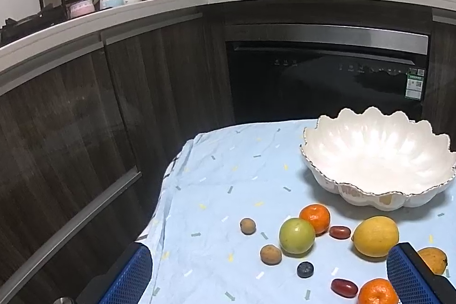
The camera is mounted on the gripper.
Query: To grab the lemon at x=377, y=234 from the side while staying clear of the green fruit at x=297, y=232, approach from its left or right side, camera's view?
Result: right
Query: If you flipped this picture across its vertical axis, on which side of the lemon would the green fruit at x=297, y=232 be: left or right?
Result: right
